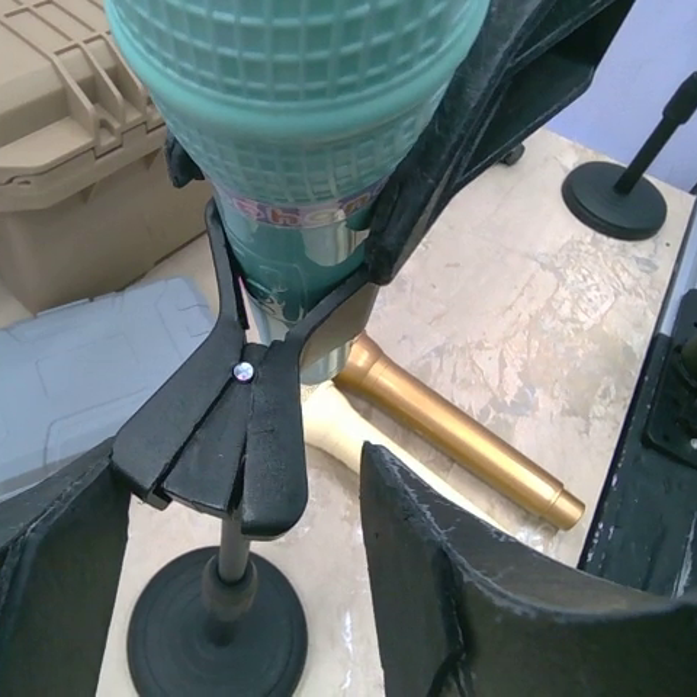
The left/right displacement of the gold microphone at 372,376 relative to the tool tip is 7.7 cm right.
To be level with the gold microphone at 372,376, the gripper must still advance 21.7 cm.
